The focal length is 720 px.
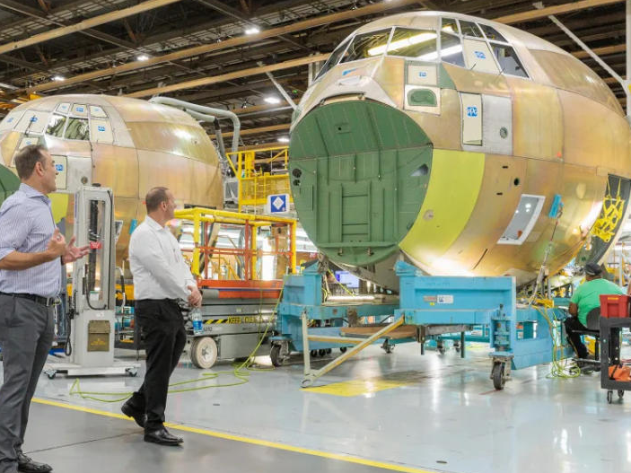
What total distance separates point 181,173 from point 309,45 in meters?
8.91

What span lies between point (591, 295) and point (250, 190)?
14.2 m

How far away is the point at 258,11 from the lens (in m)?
19.6

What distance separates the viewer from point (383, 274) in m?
9.90

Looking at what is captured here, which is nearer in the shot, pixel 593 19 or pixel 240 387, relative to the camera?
pixel 240 387

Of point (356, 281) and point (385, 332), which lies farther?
point (356, 281)

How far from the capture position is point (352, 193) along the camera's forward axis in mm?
9453

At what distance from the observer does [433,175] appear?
865 centimetres

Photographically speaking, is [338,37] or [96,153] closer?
[96,153]

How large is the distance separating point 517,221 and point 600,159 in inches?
65.1

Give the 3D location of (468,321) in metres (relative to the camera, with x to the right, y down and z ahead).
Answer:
(1.85, 1.03, 8.73)

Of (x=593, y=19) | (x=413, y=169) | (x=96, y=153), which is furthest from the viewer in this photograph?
(x=593, y=19)

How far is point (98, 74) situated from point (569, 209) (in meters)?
18.7

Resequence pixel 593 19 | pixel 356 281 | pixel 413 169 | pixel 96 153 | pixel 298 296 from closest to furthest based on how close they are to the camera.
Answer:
1. pixel 413 169
2. pixel 298 296
3. pixel 96 153
4. pixel 593 19
5. pixel 356 281

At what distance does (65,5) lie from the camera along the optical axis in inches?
758

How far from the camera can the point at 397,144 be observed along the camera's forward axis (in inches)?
351

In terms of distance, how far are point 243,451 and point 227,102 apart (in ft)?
87.0

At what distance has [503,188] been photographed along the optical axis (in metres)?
8.93

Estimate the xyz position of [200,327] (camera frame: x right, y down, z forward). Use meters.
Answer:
(-1.73, 1.36, 10.80)

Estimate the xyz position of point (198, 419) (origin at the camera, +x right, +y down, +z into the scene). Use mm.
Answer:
(-1098, 1723, 6760)

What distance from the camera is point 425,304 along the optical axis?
8922 mm

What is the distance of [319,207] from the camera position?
9.77 m

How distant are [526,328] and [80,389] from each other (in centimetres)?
620
